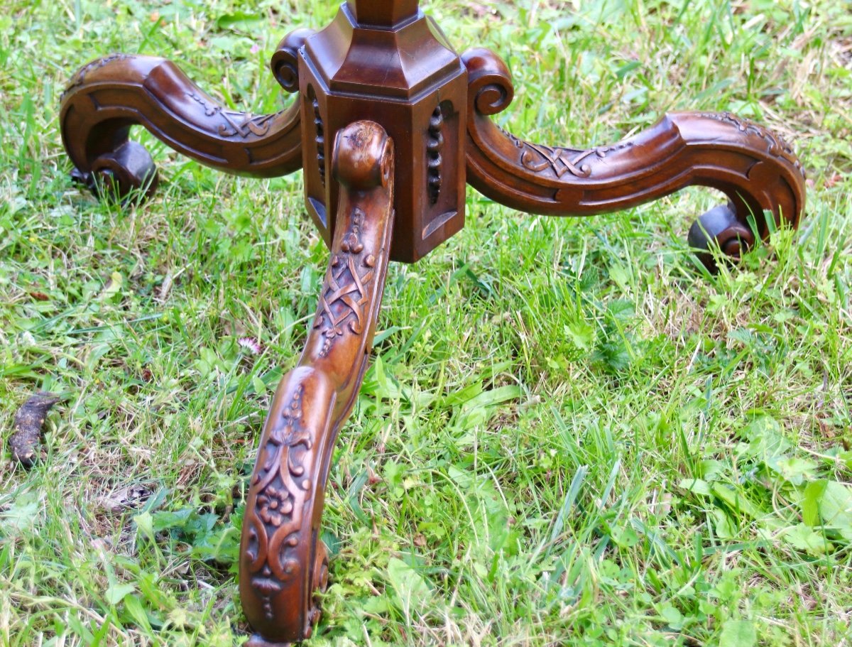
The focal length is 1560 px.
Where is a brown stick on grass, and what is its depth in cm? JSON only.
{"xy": [30, 427], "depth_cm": 134.0}
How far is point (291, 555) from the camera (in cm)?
112.1
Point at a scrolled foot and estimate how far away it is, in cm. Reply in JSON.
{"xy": [633, 165], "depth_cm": 142.1}
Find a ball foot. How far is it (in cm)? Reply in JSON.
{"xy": [719, 237], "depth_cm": 149.9}
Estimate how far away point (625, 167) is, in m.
1.42
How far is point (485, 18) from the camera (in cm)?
190.8
